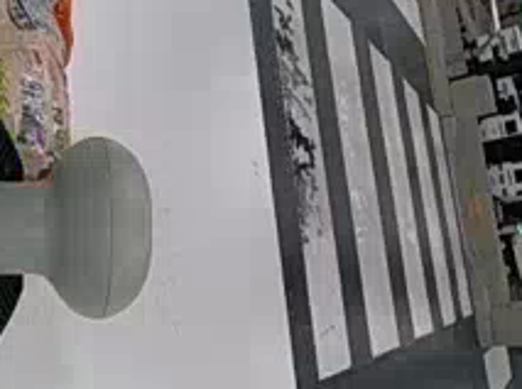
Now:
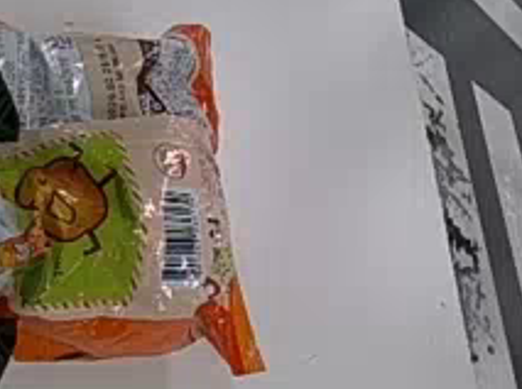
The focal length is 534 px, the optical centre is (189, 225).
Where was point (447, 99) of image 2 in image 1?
[296, 4]
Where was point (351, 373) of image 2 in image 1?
[178, 210]
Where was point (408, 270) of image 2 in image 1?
[227, 138]
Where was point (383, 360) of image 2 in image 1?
[204, 204]
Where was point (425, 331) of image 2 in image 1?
[238, 186]
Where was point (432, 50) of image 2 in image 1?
out of view
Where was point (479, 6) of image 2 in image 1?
out of view
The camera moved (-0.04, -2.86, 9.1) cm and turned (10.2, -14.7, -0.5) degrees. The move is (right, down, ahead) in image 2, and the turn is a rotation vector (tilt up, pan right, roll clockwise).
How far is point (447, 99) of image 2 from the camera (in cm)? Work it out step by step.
Match in image 1: (296, 4)
Lens distortion: small
With the camera's turn undone = (296, 4) rotated by (-10.2, 14.7, 0.5) degrees = (441, 97)
Disparity in x = 441 - 447 = -6 px, too small to triangulate
Depth by eye ~ 275.4 cm
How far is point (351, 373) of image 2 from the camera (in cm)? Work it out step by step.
Match in image 1: (178, 210)
Lens distortion: small
With the camera's turn undone = (178, 210) rotated by (-10.2, 14.7, 0.5) degrees = (318, 308)
Disparity in y = 308 - 373 = -65 px
Pixels from centre = 308 - 225 = 83 px
Depth = (focal length * move down - pixels from centre * move ahead) / disparity = (534 * (-2.86) - 83 * 9.1) / (-65) = (-1527.24 - 755.3) / (-65) = -2282.54 / (-65) = 35.1 cm
